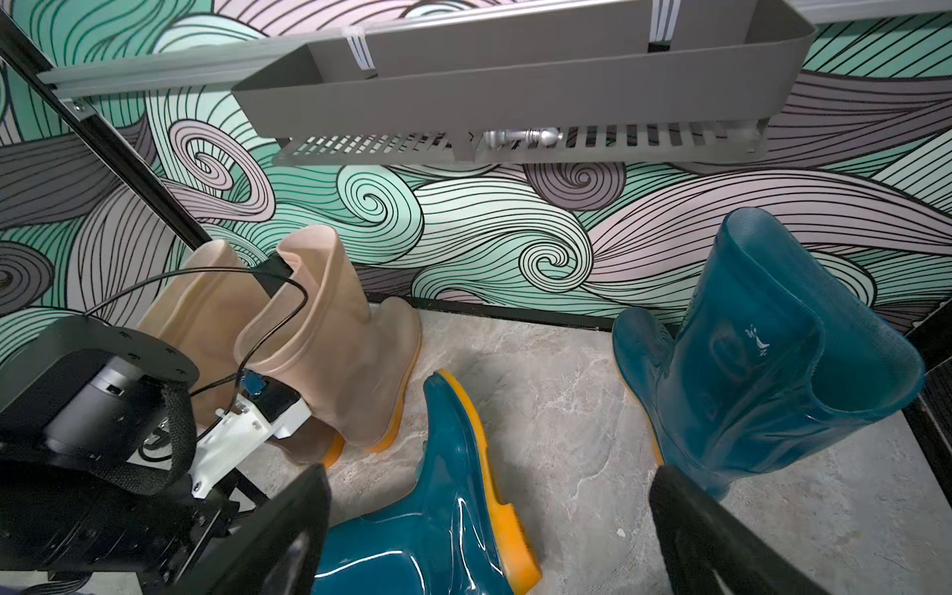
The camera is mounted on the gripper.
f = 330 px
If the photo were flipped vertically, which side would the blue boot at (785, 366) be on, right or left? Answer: Right.
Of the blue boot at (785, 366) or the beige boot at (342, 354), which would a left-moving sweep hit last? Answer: The beige boot.
